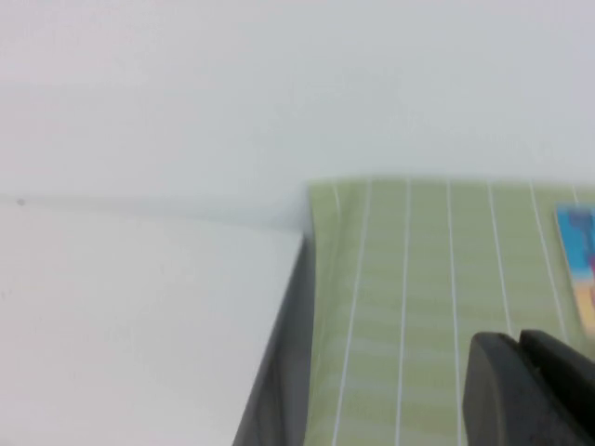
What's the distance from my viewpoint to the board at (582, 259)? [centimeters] 58.0 centimeters
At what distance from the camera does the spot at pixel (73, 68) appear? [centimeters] 71.2 centimeters
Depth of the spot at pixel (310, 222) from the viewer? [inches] 31.1 inches
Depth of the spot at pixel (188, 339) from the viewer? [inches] 24.2 inches
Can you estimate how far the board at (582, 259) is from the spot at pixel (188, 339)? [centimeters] 41.9 centimeters
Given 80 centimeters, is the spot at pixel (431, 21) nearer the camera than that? yes
